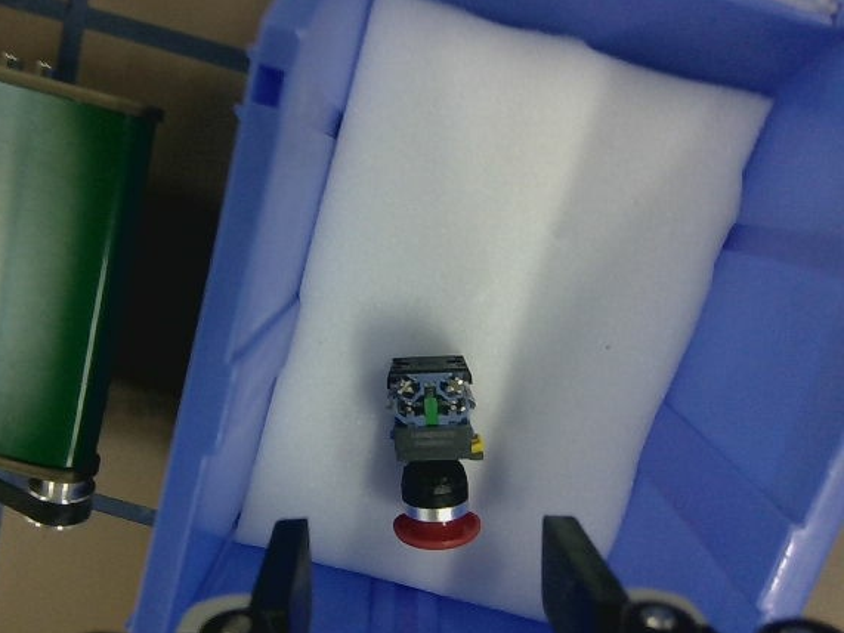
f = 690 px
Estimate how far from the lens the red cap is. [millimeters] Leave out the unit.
290
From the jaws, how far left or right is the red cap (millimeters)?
right 10
